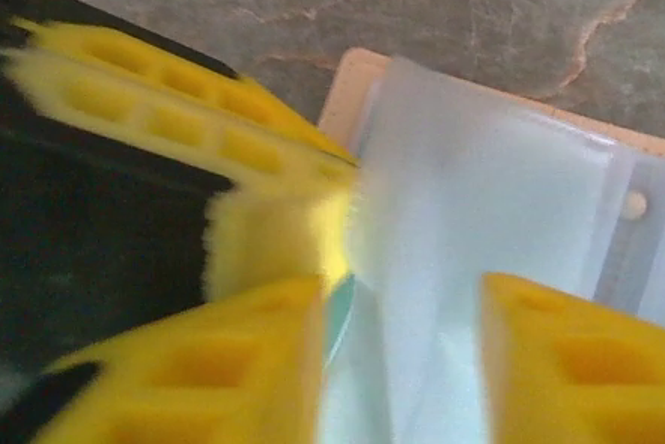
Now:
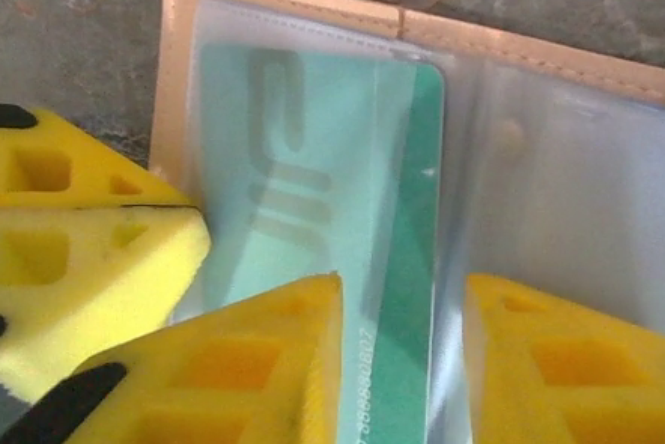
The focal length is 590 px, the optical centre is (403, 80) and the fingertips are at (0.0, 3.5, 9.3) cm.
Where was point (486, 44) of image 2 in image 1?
[617, 138]
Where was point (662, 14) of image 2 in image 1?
out of view
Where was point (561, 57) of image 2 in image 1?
out of view
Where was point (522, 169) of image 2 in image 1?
[645, 227]
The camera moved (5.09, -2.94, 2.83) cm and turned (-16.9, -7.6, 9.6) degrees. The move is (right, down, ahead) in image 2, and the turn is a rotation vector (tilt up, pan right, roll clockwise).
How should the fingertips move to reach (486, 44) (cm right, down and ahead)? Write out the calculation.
Match in image 1: (617, 138)
Lens distortion: small
With the camera's turn undone = (617, 138) rotated by (16.9, 7.6, -9.6) degrees = (710, -86)
Disparity in x = 710 - 486 = 224 px
Pixels from centre = 710 - 403 = 307 px
Depth = (focal length * move right - pixels from centre * move ahead) / disparity = (590 * 5.09 - 307 * 2.83) / 224 = (3003.1 - 868.81) / 224 = 2134.29 / 224 = 9.5 cm
Right of the camera = (x - centre x) * depth / focal length = (486 - 403) * 9.5 / 590 = 1.3 cm
Down from the camera = (y - centre y) * depth / focal length = (44 - 80) * 9.5 / 590 = -0.6 cm
From the fingertips = (right, down, depth) - fingertips = (1.3, -0.6, 9.5) - (0.0, 3.5, 9.3) = (1.3, -4.1, 0.2) cm
Between the fingers? no
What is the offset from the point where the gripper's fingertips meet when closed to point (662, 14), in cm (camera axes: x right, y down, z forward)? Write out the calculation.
Match in image 1: out of view, so can't triangulate
Estimated depth: about 8.1 cm
Right of the camera = (x - centre x) * depth / focal length = (662 - 403) * 8.1 / 590 = 3.6 cm
Down from the camera = (y - centre y) * depth / focal length = (14 - 80) * 8.1 / 590 = -0.9 cm
From the fingertips = (right, down, depth) - fingertips = (3.6, -0.9, 8.1) - (0.0, 3.5, 9.3) = (3.6, -4.4, -1.2) cm
Between the fingers? no
